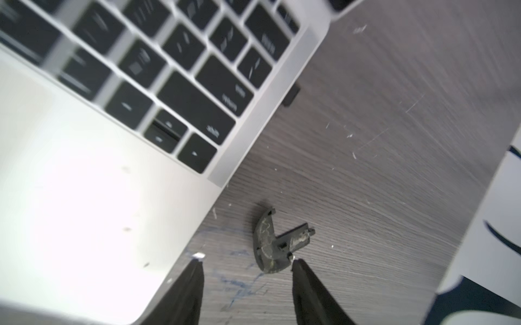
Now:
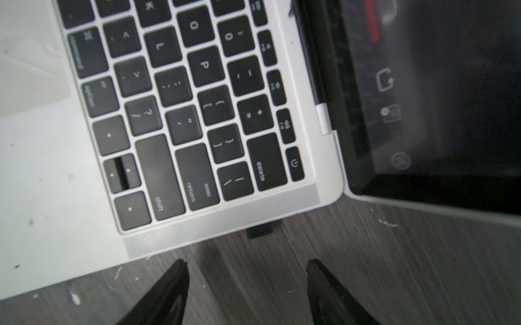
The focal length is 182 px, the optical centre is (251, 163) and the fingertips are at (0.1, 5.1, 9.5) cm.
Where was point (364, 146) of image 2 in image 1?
out of view
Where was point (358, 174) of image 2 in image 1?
out of view
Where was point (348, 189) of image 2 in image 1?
[333, 12]
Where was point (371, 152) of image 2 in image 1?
out of view
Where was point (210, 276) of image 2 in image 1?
[276, 159]
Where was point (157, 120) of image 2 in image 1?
[159, 59]
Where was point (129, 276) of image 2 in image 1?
[224, 207]
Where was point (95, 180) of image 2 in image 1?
[150, 154]
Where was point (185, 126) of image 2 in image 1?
[186, 46]
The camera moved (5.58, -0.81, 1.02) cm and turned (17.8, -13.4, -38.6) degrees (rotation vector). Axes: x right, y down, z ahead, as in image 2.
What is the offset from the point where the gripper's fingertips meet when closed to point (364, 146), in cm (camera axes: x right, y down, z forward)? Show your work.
Match in image 1: out of view, so can't triangulate
Depth by eye ~ 7.8 cm
Right of the camera = (x - centre x) * depth / focal length = (364 - 251) * 7.8 / 182 = 4.8 cm
Down from the camera = (y - centre y) * depth / focal length = (146 - 163) * 7.8 / 182 = -0.7 cm
Offset = (right, down, depth) - fingertips = (4.8, -0.7, 7.8) - (0.1, 5.1, 9.5) = (4.7, -5.8, -1.7) cm
Is that point where the fingertips would close? no
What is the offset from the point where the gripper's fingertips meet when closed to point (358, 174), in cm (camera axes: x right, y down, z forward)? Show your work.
Match in image 1: out of view, so can't triangulate
Depth by eye ~ 8.3 cm
Right of the camera = (x - centre x) * depth / focal length = (358 - 251) * 8.3 / 182 = 4.9 cm
Down from the camera = (y - centre y) * depth / focal length = (174 - 163) * 8.3 / 182 = 0.5 cm
Offset = (right, down, depth) - fingertips = (4.9, 0.5, 8.3) - (0.1, 5.1, 9.5) = (4.8, -4.6, -1.2) cm
Is that point where the fingertips would close? no
